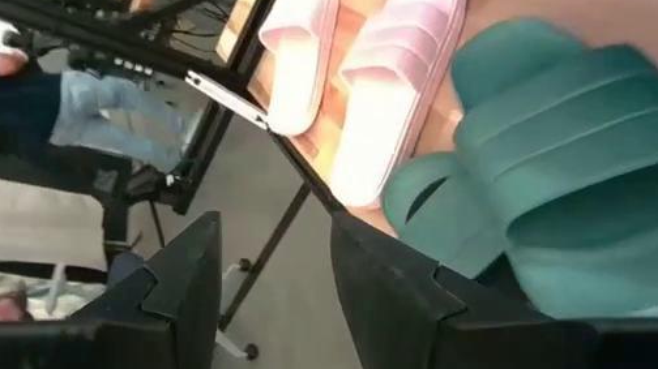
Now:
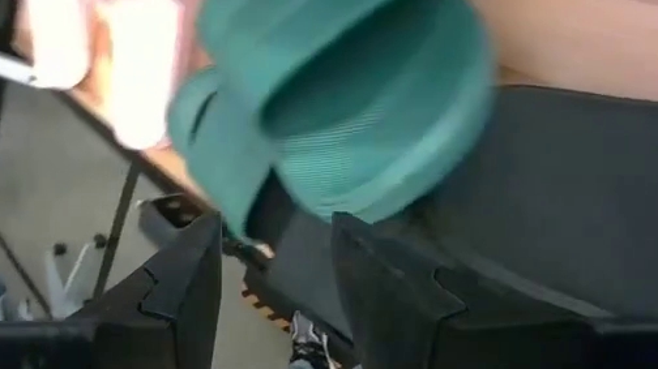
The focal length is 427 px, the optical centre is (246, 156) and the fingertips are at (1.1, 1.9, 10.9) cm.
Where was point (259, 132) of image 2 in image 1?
[501, 232]
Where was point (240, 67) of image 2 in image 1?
[502, 178]
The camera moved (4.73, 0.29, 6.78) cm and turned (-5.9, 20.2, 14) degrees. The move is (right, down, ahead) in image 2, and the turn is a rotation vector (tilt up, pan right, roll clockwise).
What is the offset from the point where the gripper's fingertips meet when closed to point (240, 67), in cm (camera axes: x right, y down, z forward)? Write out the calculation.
Same point in image 1: (502, 178)
Lens distortion: small
Corrected for the turn = (502, 178) rotated by (5.9, -20.2, -14) degrees = (322, 96)
Disparity in x = 322 − 240 = 82 px
Pixels from centre = 322 − 246 = 76 px
Depth = (focal length × move right − pixels from centre × move ahead) / disparity = (427 × 4.73 − 76 × 6.78) / 82 = (2019.71 − 515.28) / 82 = 1504.43 / 82 = 18.3 cm
Right of the camera = (x − centre x) × depth / focal length = (240 − 246) × 18.3 / 427 = -0.3 cm
Down from the camera = (y − centre y) × depth / focal length = (67 − 156) × 18.3 / 427 = -3.8 cm
From the fingertips = (right, down, depth) − fingertips = (-0.3, -3.8, 18.3) − (1.1, 1.9, 10.9) = (-1.4, -5.7, 7.4) cm
Between the fingers? no
